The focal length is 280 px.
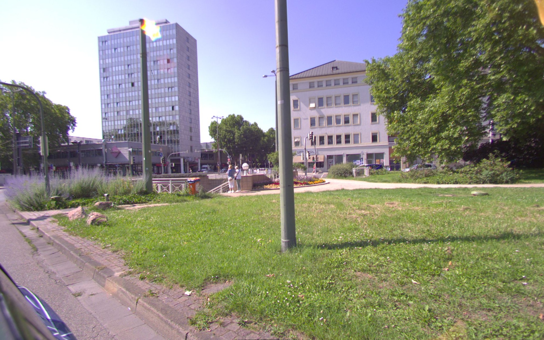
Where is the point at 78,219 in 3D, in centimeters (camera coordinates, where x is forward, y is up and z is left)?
(760, -133, 508)

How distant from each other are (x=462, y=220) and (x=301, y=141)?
52.2 m

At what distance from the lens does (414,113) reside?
22387mm

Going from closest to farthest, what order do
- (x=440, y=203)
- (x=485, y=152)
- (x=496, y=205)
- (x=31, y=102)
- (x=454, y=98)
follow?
(x=496, y=205) < (x=440, y=203) < (x=454, y=98) < (x=485, y=152) < (x=31, y=102)

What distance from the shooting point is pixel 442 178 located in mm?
18367

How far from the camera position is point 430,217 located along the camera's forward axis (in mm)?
4975

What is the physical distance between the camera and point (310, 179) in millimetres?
20676

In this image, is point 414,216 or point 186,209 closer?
point 414,216

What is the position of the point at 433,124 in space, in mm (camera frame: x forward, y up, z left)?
(20202, 3108, -11869)

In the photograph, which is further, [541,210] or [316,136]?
[316,136]

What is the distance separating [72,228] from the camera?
6.84 meters

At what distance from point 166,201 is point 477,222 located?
10.9 m

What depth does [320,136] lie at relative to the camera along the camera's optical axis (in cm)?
5533

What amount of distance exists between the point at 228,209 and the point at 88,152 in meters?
78.8

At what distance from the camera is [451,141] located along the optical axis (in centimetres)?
1965

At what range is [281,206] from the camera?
286 inches

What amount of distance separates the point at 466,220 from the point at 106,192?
1295cm

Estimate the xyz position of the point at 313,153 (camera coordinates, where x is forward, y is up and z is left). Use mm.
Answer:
(55660, 2866, -9034)

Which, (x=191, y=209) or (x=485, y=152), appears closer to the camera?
(x=191, y=209)

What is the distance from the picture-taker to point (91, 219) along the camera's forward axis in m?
6.89

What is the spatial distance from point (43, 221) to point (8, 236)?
4.60 feet

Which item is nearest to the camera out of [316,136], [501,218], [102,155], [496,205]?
[501,218]

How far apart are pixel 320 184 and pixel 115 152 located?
64.7 metres
